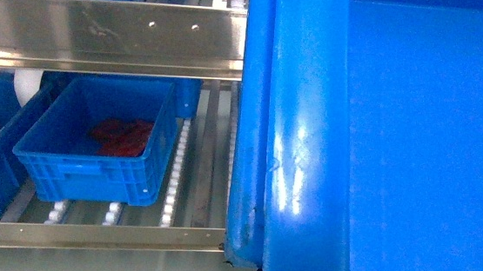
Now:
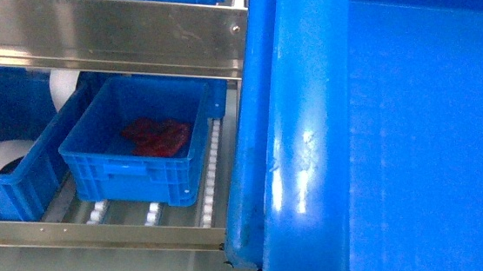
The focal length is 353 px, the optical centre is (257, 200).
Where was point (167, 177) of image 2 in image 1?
[124, 177]
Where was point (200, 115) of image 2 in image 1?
[164, 115]
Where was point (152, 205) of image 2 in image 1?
[112, 205]
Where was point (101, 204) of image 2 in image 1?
[61, 204]
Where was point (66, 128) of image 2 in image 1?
[27, 128]
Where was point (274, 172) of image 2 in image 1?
moved
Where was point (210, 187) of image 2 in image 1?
[172, 186]
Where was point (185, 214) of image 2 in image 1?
[147, 214]
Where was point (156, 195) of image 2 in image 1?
[115, 195]
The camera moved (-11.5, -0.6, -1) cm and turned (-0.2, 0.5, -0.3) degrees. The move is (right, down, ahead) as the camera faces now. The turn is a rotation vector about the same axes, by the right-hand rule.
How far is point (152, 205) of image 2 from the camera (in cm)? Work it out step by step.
Same point in image 1: (112, 205)
Lens distortion: small
Without the rotation = (112, 205) rotated by (0.2, -0.5, 0.3) degrees = (108, 203)
Shift in x = 108 - 152 = -44 px
Pixels from centre = 108 - 257 = -149 px
Depth = (focal length * move right - pixels from centre * move ahead) / shift = (353 * (-11.5) - (-149) * (-1)) / (-44) = (-4059.5 - 149) / (-44) = -4208.5 / (-44) = 95.6 cm
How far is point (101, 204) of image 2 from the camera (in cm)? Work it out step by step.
Same point in image 1: (61, 204)
Lens distortion: small
Without the rotation = (61, 204) rotated by (0.2, -0.5, 0.3) degrees = (57, 202)
Shift in x = 57 - 101 = -44 px
Pixels from centre = 57 - 257 = -200 px
Depth = (focal length * move right - pixels from centre * move ahead) / shift = (353 * (-11.5) - (-200) * (-1)) / (-44) = (-4059.5 - 200) / (-44) = -4259.5 / (-44) = 96.8 cm
